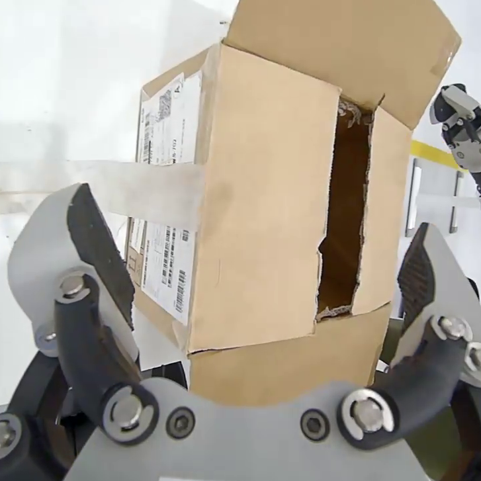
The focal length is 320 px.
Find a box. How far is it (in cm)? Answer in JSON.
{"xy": [299, 116], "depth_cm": 28.3}
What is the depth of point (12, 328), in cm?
29.4
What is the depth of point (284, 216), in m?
0.283
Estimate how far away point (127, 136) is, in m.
0.349
